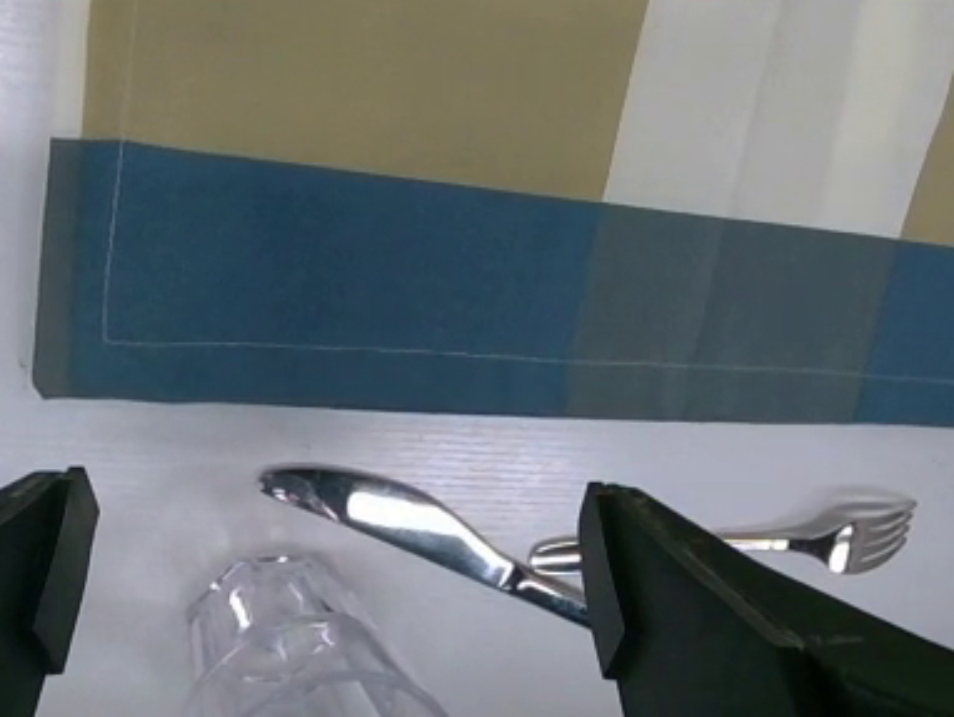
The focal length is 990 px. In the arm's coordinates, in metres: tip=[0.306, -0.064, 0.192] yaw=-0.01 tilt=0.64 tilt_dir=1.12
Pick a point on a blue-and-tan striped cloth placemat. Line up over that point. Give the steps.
Blue-and-tan striped cloth placemat: at (370, 33)
Spot straight below the gripper: (182, 280)
Offset right in the image ≈ 0.060 m
Offset up in the image ≈ 0.075 m
Image right, in the arm's axes = (cos(yaw), sin(yaw)) = (cos(-0.01), sin(-0.01)) = (1.000, -0.010)
Image up, in the arm's axes = (-sin(yaw), cos(yaw)) = (0.010, 1.000)
Move = offset right * image right + offset up * image up = 0.060 * (1.000, -0.010) + 0.075 * (0.010, 1.000) = (0.061, 0.074) m
Goal = tip + move = (0.306, -0.064) + (0.061, 0.074) = (0.367, 0.010) m
Distance to move = sqrt(0.061^2 + 0.074^2) = 0.096 m
Lined up already (within 0.02 m)? 0.096 >= 0.02, so no
